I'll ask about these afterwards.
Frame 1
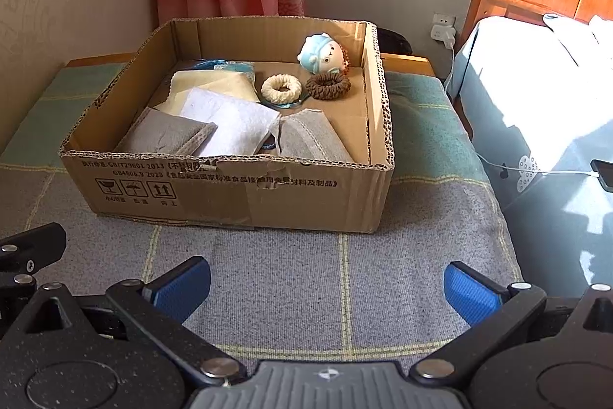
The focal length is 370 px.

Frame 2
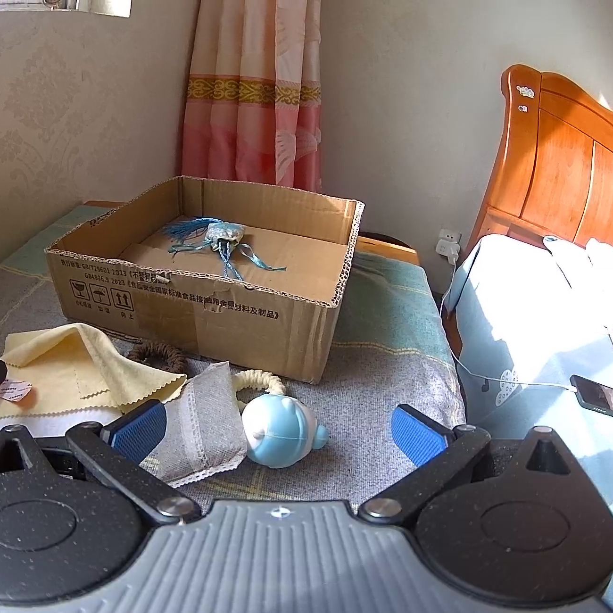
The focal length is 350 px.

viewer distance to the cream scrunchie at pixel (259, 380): 10.2 inches.
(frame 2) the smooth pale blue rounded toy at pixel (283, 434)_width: 1.7 inches.
